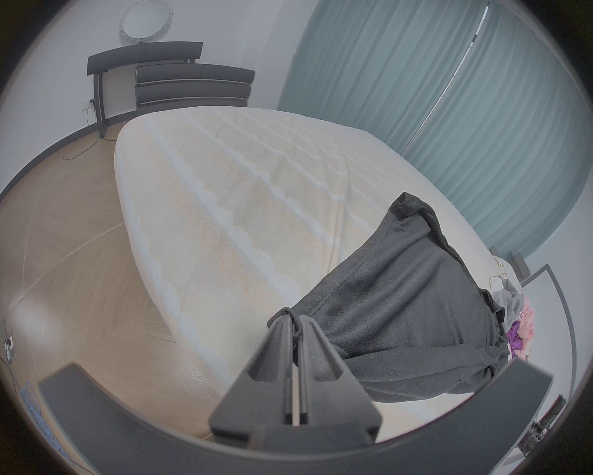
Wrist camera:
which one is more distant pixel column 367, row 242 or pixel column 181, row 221 That's pixel column 367, row 242.
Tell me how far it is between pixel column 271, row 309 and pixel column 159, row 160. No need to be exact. Looks like 0.22 metres.
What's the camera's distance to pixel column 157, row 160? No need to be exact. That's 0.15 metres.
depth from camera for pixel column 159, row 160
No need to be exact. About 0.15 metres.
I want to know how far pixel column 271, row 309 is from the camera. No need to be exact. Close to 0.11 metres.
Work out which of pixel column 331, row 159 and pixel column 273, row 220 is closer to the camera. That's pixel column 273, row 220.
